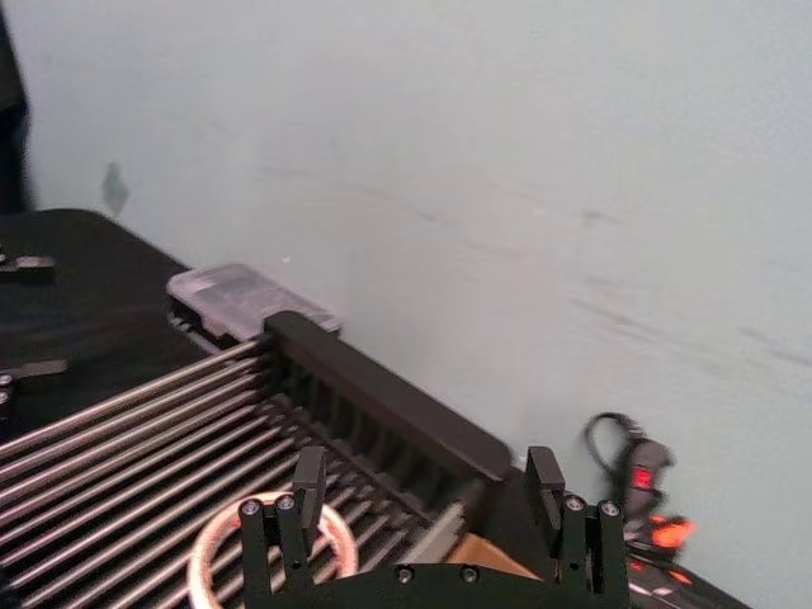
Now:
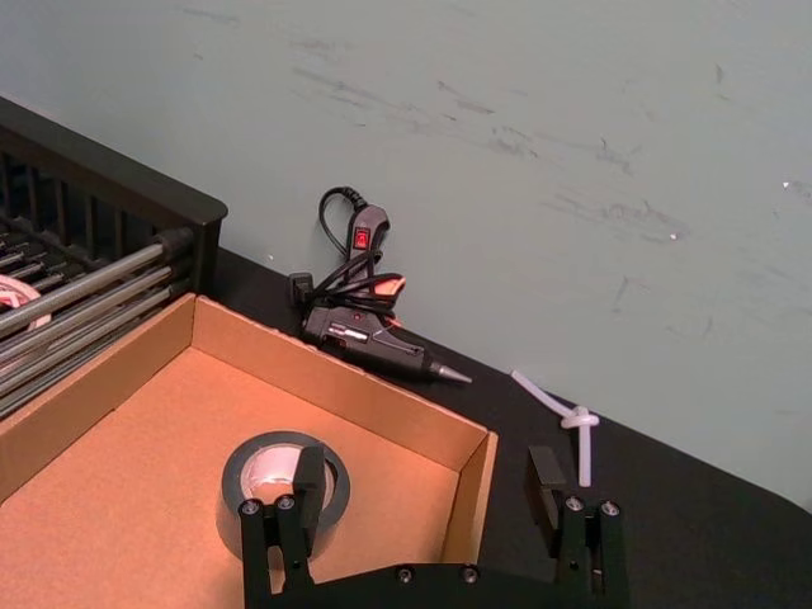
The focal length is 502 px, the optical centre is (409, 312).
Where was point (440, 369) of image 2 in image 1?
out of view
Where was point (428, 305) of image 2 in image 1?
[710, 544]
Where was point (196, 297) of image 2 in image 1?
[478, 538]
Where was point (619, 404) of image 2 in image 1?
out of view
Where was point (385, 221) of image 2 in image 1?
[668, 459]
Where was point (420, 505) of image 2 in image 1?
out of view
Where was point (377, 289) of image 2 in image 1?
[660, 540]
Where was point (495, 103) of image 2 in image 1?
out of view
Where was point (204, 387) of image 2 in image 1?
out of view
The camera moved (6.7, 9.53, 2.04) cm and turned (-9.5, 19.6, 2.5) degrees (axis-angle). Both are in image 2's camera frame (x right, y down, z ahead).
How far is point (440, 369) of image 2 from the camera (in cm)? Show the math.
In image 1: out of view, so can't triangulate
Depth ≈ 35.3 cm
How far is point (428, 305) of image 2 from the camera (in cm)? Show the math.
In image 1: (710, 544)
Lens distortion: small
Corrected for the turn = (710, 544) rotated by (9.5, -19.6, -2.5) degrees = (506, 420)
Parallax in y = 420 - 305 = 115 px
Pixels from centre = 420 - 312 = 108 px
Depth = (focal length * move down - pixels from centre * move ahead) / parallax = (502 * 9.53 - 108 * 2.04) / 115 = (4784.06 - 220.32) / 115 = 4563.74 / 115 = 39.7 cm
